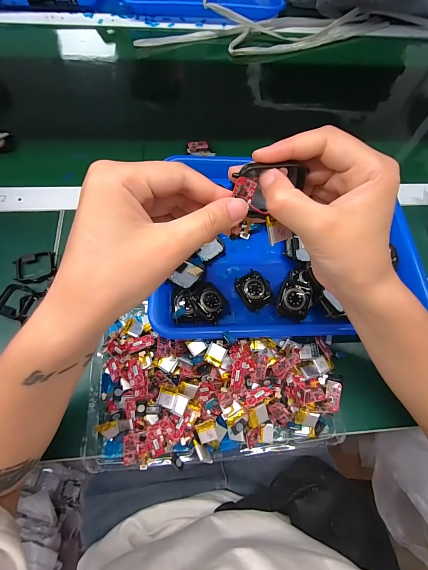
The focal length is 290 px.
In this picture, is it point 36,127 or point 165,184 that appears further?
point 36,127

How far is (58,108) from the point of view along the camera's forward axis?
135.5cm

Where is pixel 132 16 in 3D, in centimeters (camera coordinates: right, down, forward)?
(-16.9, -55.9, 57.3)

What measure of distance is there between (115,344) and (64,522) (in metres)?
0.64

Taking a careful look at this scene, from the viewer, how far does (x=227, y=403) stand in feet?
0.91

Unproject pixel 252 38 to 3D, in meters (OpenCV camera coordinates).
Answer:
(0.080, -0.505, 0.559)

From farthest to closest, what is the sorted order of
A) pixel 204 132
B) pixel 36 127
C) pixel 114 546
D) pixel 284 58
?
1. pixel 36 127
2. pixel 204 132
3. pixel 284 58
4. pixel 114 546

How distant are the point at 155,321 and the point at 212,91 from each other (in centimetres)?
101.8

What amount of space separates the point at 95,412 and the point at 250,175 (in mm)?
274

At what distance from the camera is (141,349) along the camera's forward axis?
1.010 feet

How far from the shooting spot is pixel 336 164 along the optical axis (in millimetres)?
165

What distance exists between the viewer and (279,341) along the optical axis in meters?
0.32

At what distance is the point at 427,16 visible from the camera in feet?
1.98

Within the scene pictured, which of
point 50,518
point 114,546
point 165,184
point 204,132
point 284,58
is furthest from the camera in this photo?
point 204,132

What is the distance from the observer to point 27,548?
60.3 cm

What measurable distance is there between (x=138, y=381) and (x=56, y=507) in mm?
648

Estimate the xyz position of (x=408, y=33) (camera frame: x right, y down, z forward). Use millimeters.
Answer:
(417, -541, 577)

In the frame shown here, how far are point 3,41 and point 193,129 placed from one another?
84.3 cm

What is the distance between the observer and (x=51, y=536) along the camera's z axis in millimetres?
638

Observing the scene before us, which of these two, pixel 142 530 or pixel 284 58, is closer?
pixel 142 530

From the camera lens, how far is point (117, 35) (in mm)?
754

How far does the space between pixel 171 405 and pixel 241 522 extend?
0.18 meters

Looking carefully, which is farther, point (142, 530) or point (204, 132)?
point (204, 132)
